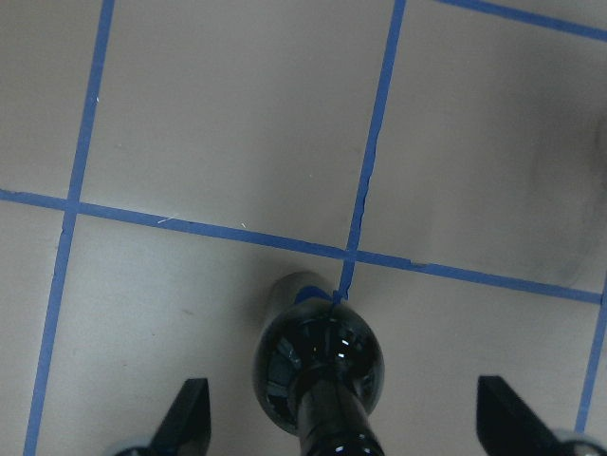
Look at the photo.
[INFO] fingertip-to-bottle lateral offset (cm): left: 0.6
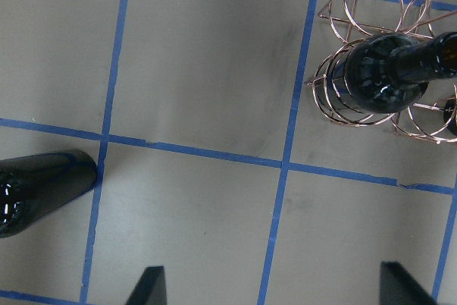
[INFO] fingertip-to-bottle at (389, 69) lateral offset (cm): right: 10.4
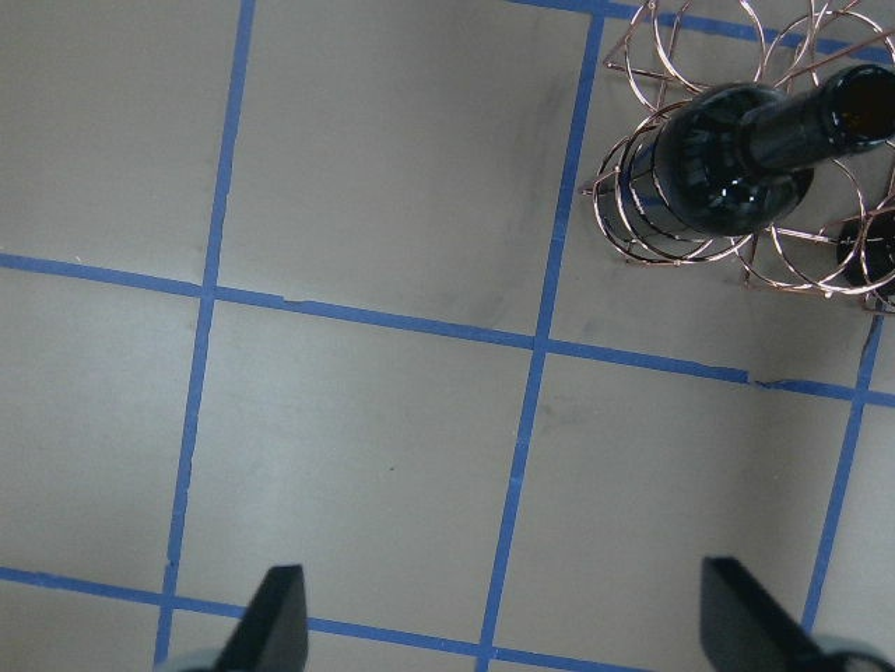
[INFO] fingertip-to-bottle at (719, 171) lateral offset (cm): right: 10.8
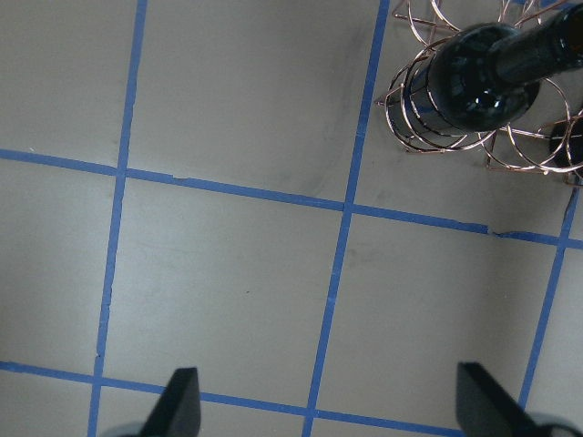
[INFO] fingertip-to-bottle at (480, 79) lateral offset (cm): right: 10.5
